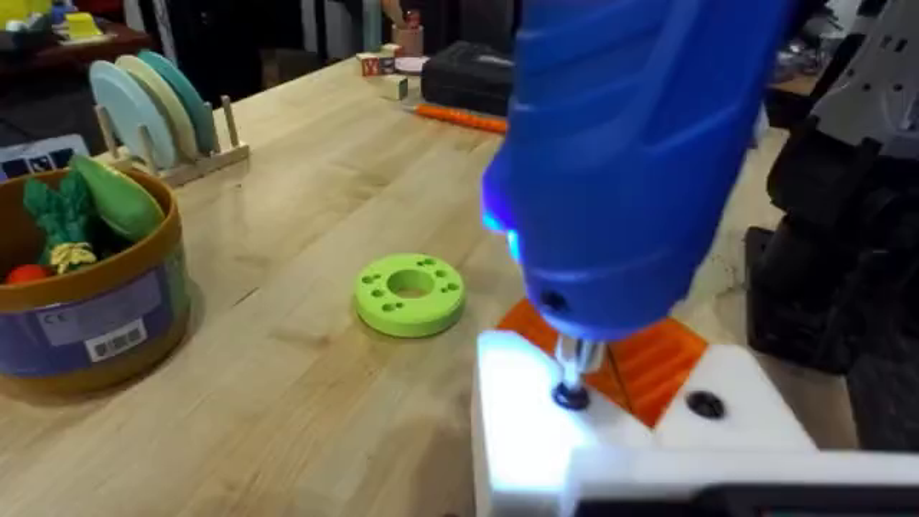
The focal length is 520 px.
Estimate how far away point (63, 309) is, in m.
0.29
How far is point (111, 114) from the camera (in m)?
0.54
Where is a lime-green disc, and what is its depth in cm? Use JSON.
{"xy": [409, 293], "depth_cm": 43.4}
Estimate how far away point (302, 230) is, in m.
0.51
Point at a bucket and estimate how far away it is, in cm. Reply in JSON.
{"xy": [94, 287], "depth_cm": 29.1}
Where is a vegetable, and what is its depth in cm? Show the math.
Pixel: (117, 194)
Opposite edges: (97, 210), (130, 177)
Size in the image = sqrt((130 - 97)^2 + (210 - 177)^2) = 47 px
True size: about 3.0 cm
Depth = focal length * true size / size in the image = 520 * 3.0 / 47 = 33.2 cm
